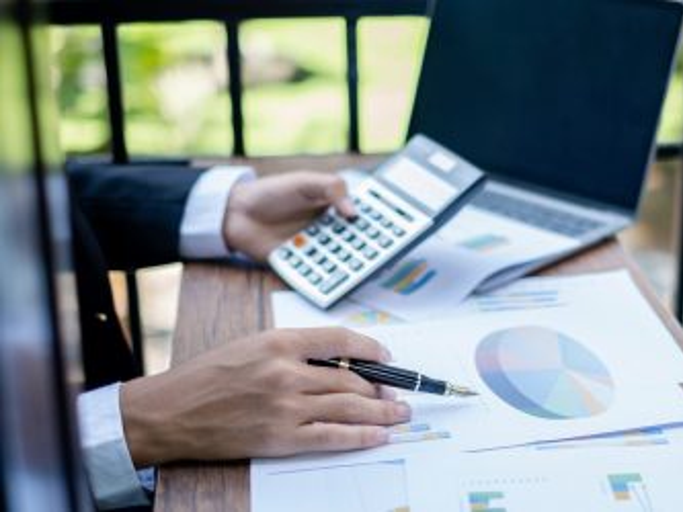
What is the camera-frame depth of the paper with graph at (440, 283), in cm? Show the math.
Edge pixels: (350, 299), (511, 264)
True span parallel to the image plane ≈ 16.0 cm
Apparent span = sqrt((511 - 350)^2 + (299 - 264)^2) = 165 px
Focal length ≈ 1310 px
Distance = focal length * true span / apparent span = 1310 * 16.0 / 165 = 127.0 cm
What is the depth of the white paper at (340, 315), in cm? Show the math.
Edge pixels: (272, 319), (402, 320)
True span parallel to the image plane ≈ 12.0 cm
Apparent span = sqrt((402 - 272)^2 + (320 - 319)^2) = 130 px
Distance = focal length * true span / apparent span = 1310 * 12.0 / 130 = 120.9 cm
